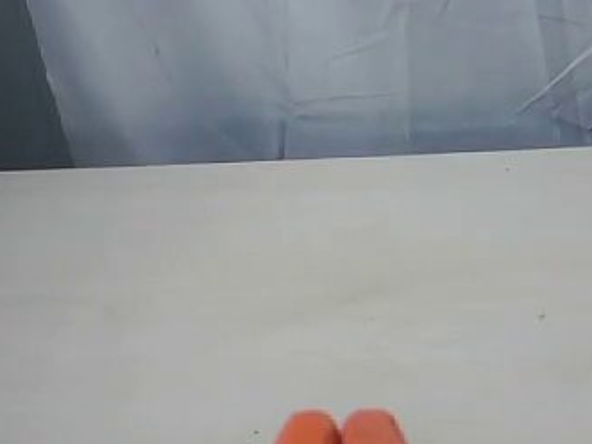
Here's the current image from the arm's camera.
Estimate the real-world distance between the surface at (x=165, y=276) and the surface at (x=435, y=206).
1) 19.0 cm
2) 4.2 cm
3) 8.9 cm
4) 2.0 cm
1
Given the surface at (x=29, y=77) and the surface at (x=165, y=276), return the one farther from the camera.
1) the surface at (x=165, y=276)
2) the surface at (x=29, y=77)
2
Of the surface at (x=478, y=308) and the surface at (x=231, y=38), which is a longer way from the camera?
1) the surface at (x=478, y=308)
2) the surface at (x=231, y=38)
2
